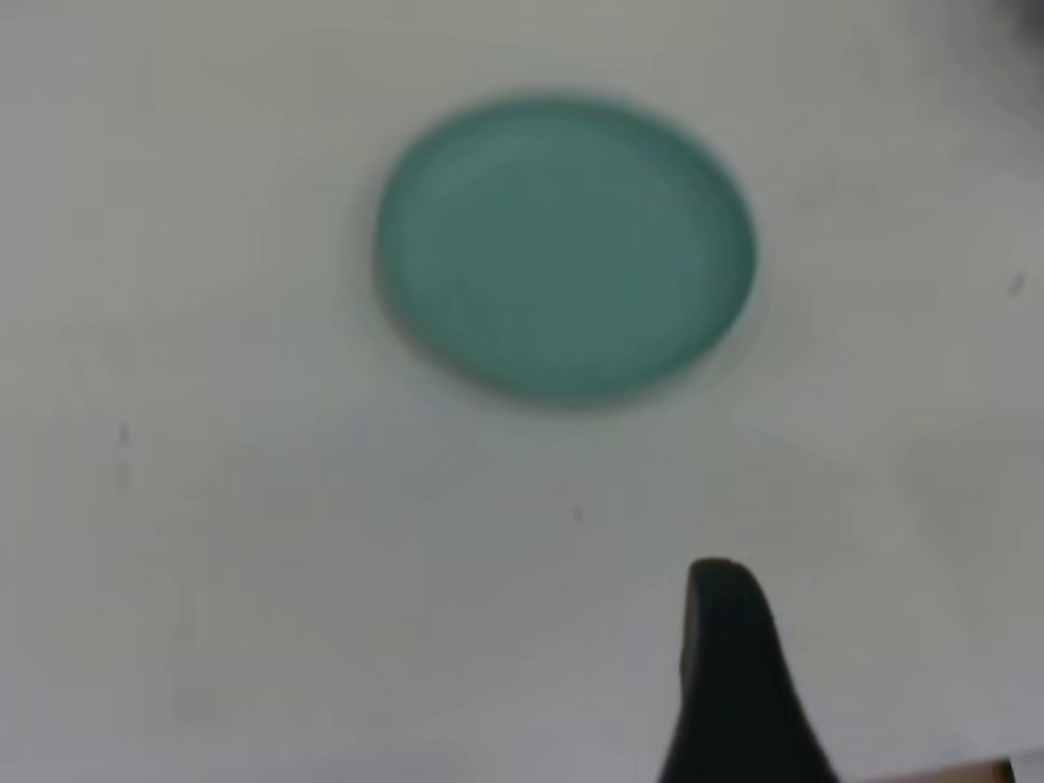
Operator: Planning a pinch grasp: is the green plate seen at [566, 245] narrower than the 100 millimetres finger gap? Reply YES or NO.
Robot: NO.
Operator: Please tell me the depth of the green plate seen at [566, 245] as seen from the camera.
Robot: The green plate seen at [566, 245] sits about 21.0 inches away.
